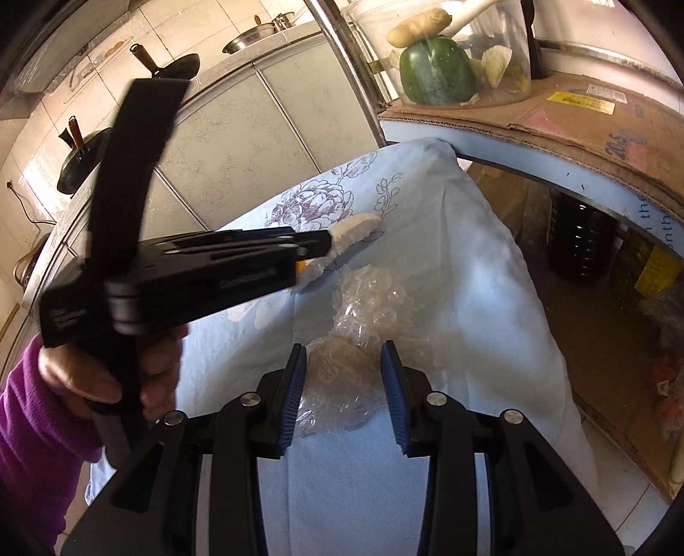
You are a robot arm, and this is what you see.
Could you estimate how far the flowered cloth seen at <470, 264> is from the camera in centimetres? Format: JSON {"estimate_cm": 14.7}
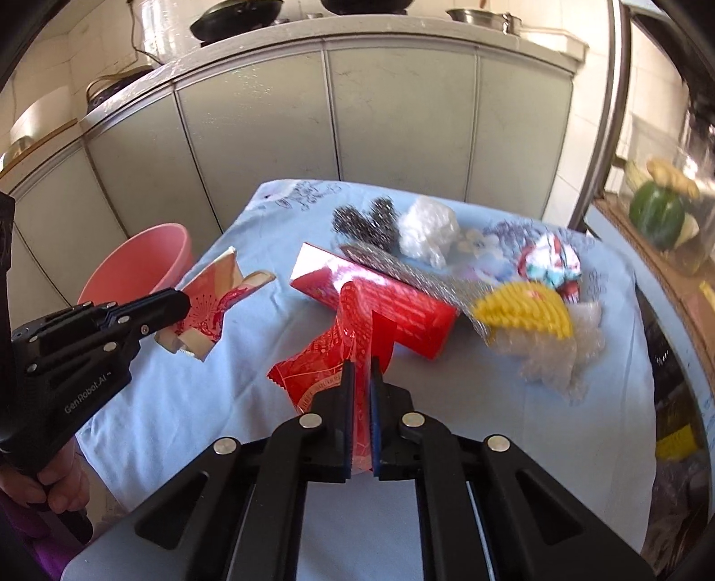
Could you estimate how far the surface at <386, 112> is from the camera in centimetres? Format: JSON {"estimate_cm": 60.9}
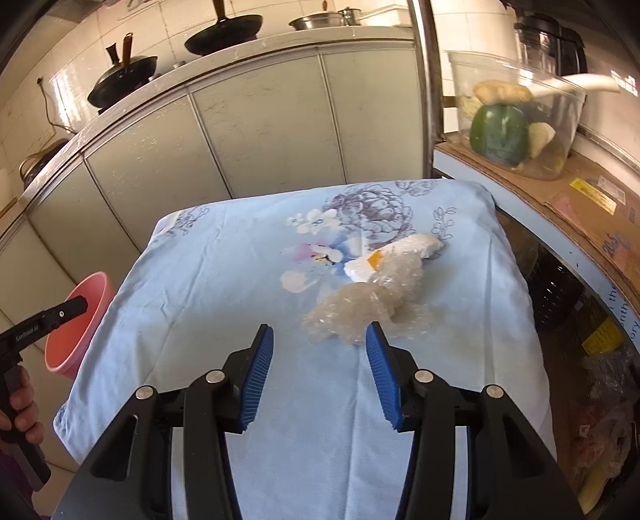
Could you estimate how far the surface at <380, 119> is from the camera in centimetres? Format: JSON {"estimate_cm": 77.2}
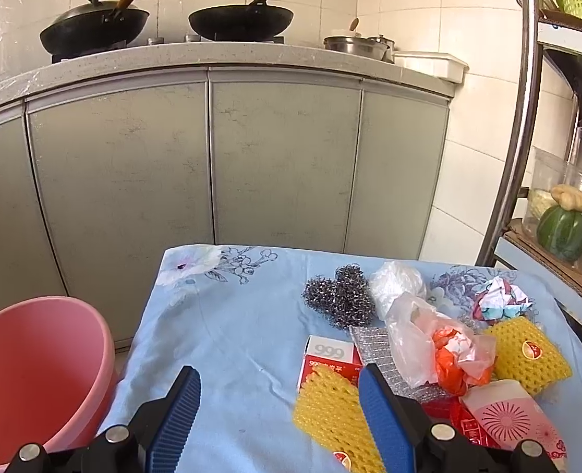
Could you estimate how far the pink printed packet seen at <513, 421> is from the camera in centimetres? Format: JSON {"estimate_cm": 13.3}
